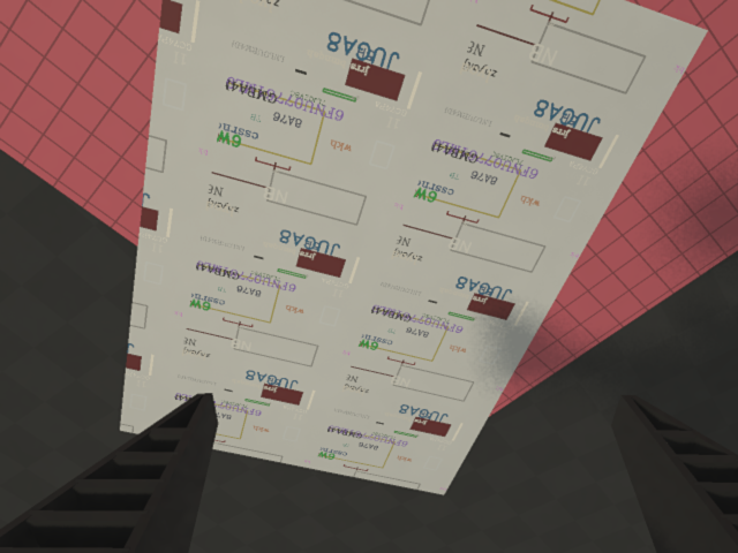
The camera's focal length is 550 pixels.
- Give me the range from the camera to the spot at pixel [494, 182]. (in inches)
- The depth is 10.0 in.
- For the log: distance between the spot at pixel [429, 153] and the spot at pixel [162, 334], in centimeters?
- Roughly 17.1 cm.
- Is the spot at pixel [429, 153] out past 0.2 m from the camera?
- yes
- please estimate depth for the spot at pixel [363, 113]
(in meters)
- I'd estimate 0.238 m.
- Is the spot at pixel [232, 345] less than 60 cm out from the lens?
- yes
